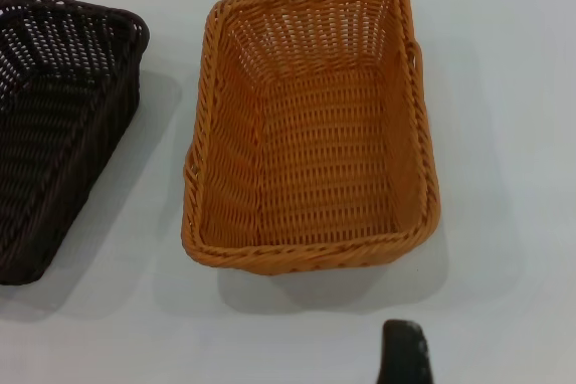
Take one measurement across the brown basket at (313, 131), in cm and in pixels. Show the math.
Actual span ≈ 19.6 cm
Edges: (196, 120), (428, 128)
Span in pixels = sqrt((428 - 196)^2 + (128 - 120)^2) = 232 px
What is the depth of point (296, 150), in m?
0.581
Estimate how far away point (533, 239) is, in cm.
50.8
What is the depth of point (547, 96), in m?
0.570
